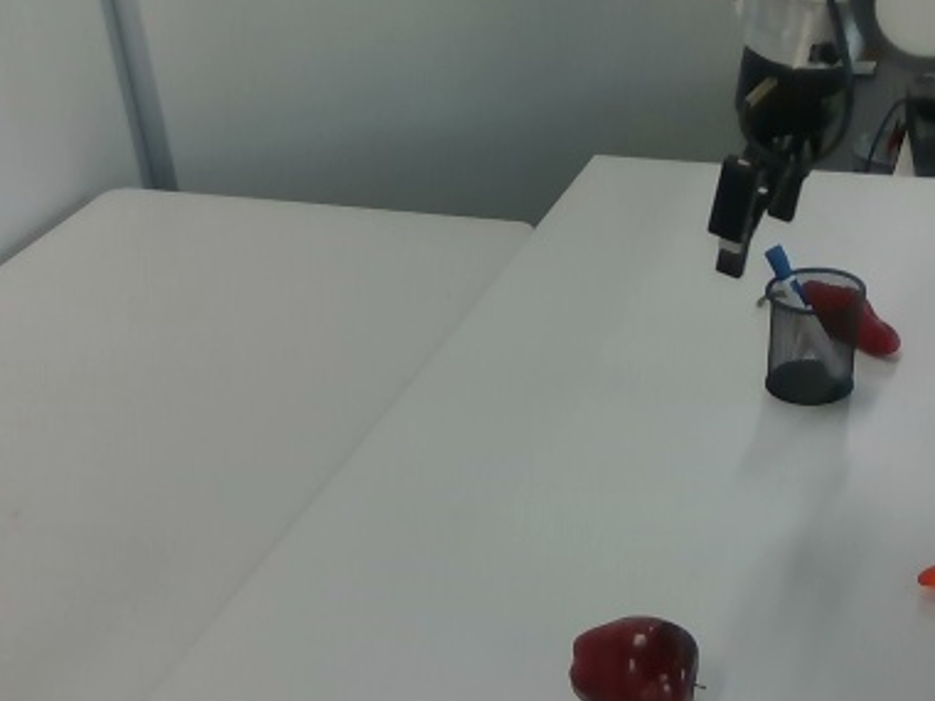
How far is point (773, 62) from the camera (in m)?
1.042
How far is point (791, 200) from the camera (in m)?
1.174
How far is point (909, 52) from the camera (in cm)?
88.8
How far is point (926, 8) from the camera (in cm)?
86.1
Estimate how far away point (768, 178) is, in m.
1.084
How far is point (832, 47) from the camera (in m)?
0.997
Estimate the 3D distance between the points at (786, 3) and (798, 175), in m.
0.196
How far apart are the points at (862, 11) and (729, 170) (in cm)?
17.7
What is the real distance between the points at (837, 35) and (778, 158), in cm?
10.6
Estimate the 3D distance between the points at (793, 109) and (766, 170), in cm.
5.0
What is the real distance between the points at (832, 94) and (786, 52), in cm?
5.5
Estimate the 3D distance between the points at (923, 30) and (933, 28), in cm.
0.6
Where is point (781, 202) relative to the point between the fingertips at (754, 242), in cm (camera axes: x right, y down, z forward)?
2.4, -3.5, 1.7
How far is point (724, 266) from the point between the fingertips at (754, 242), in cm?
5.7
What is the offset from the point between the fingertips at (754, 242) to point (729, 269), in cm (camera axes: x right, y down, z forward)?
-2.5, 2.9, -4.2
